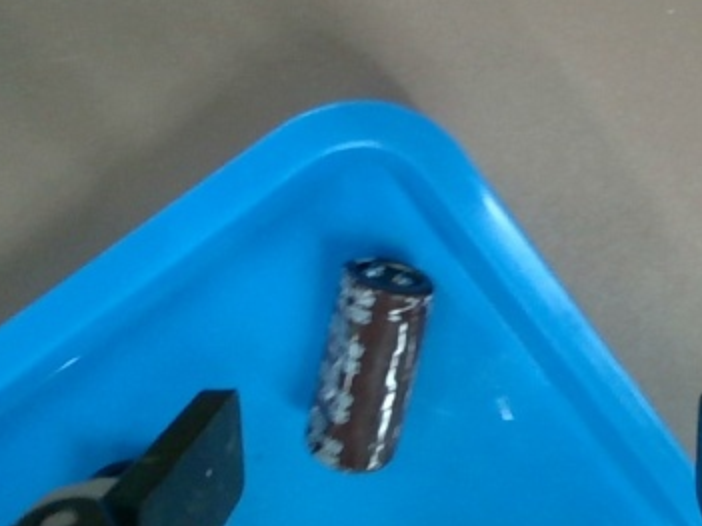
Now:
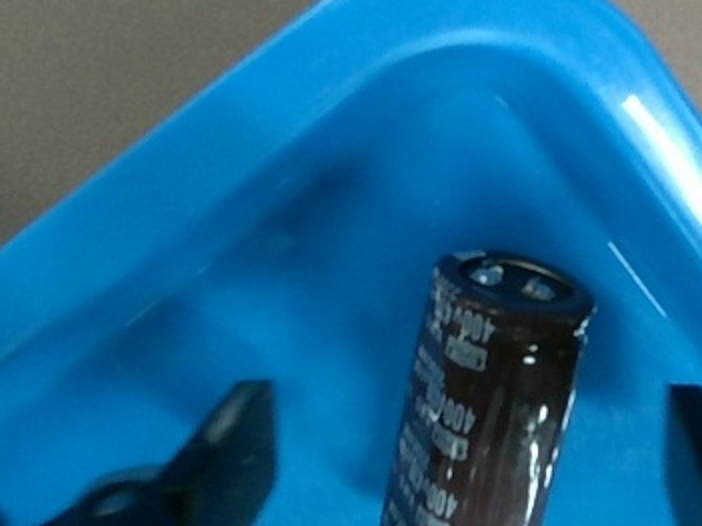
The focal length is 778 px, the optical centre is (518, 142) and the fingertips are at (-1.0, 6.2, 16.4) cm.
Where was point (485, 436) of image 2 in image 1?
[370, 361]
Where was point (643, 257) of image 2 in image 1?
[470, 266]
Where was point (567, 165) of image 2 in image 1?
[425, 212]
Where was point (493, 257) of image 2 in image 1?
[377, 261]
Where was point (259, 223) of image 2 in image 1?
[228, 248]
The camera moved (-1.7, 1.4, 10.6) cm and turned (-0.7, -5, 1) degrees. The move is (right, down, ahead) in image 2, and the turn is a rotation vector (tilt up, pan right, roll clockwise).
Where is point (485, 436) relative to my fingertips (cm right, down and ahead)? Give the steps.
In image 1: (370, 361)
Lens distortion: small
Without the rotation = (370, 361) rotated by (0.7, 5, -1) degrees = (443, 350)
Shift in y = 350 − 436 = -86 px
Pixels from centre = 350 − 142 = 208 px
Depth = (focal length × move down − pixels from centre × move ahead) ÷ shift = (778 × 1.4 − 208 × 10.6) ÷ (-86) = (1089.2 − 2204.8) ÷ (-86) = -1115.6 ÷ (-86) = 13.0 cm
Right of the camera = (x − centre x) × depth ÷ focal length = (485 − 518) × 13.0 ÷ 778 = -0.6 cm
Down from the camera = (y − centre y) × depth ÷ focal length = (436 − 142) × 13.0 ÷ 778 = 4.9 cm
Offset = (right, down, depth) − fingertips = (-0.6, 4.9, 13.0) − (-1.0, 6.2, 16.4) = (0.4, -1.3, -3.4) cm
Is that point where the fingertips would close? maybe
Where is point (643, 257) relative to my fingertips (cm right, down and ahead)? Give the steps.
In image 1: (470, 266)
Lens distortion: small
Without the rotation = (470, 266) rotated by (0.7, 5, -1) degrees = (540, 256)
Shift in x = 540 − 643 = -103 px
Pixels from centre = 540 − 518 = 22 px
Depth = (focal length × move right − pixels from centre × move ahead) ÷ shift = (778 × (-1.7) − 22 × 10.6) ÷ (-103) = (-1322.6 − 233.2) ÷ (-103) = -1555.8 ÷ (-103) = 15.1 cm
Right of the camera = (x − centre x) × depth ÷ focal length = (643 − 518) × 15.1 ÷ 778 = 2.4 cm
Down from the camera = (y − centre y) × depth ÷ focal length = (257 − 142) × 15.1 ÷ 778 = 2.2 cm
Offset = (right, down, depth) − fingertips = (2.4, 2.2, 15.1) − (-1.0, 6.2, 16.4) = (3.4, -4.0, -1.3) cm
Is that point where the fingertips would close? no
